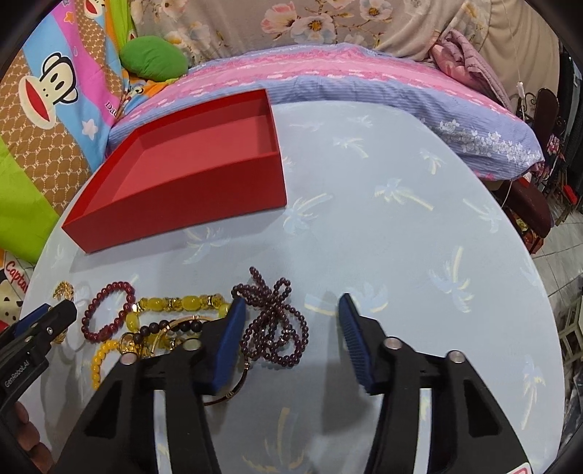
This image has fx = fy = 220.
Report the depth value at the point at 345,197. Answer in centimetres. Approximately 18.5 cm.
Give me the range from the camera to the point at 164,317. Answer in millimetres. Depth: 135 mm.
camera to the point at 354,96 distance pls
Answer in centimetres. 36.4 cm from the camera.
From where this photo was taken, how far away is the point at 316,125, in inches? It's about 10.9 in away.
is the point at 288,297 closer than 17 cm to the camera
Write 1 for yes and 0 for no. 1
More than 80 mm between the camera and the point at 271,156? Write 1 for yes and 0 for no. 1
